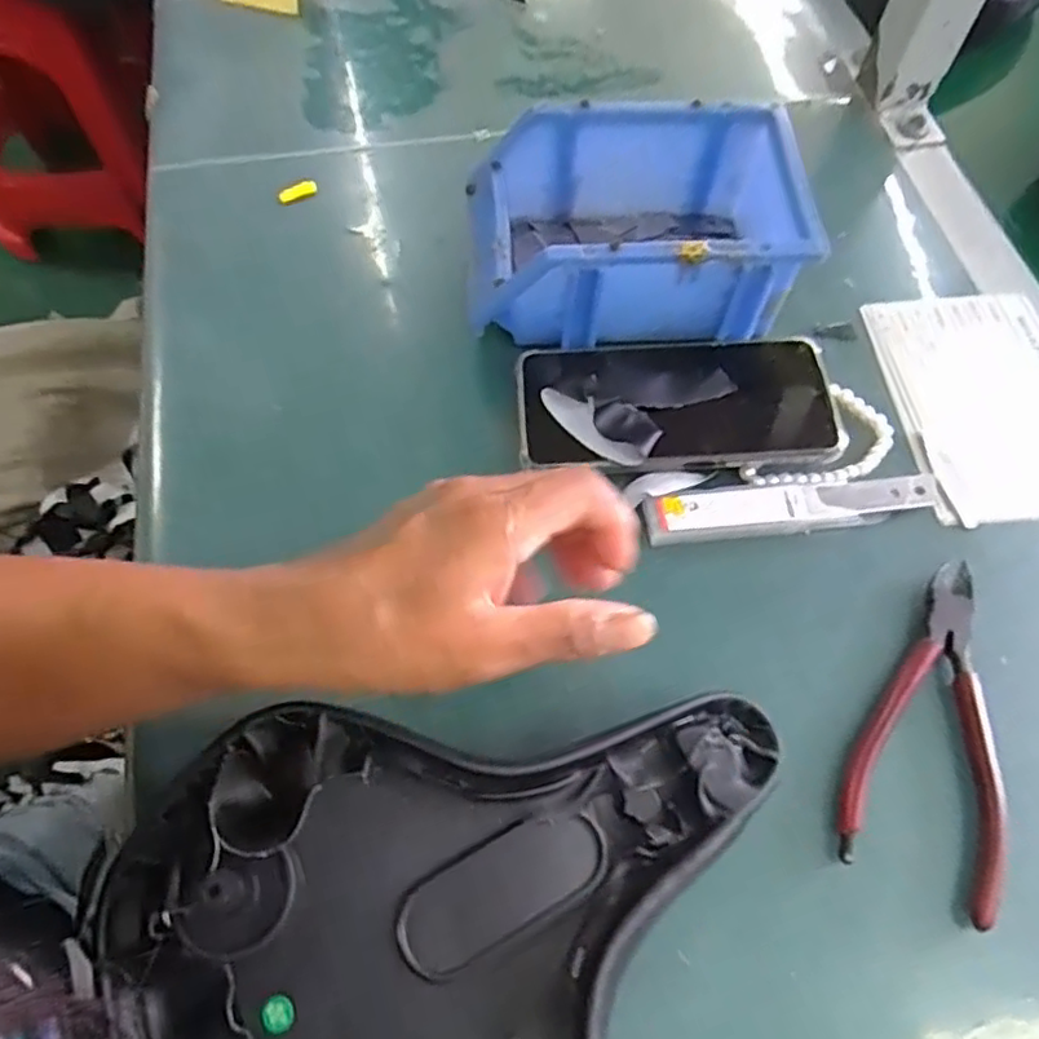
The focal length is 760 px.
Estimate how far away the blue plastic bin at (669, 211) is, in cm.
43.0
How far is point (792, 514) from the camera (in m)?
0.377
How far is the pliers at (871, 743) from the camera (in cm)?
34.0
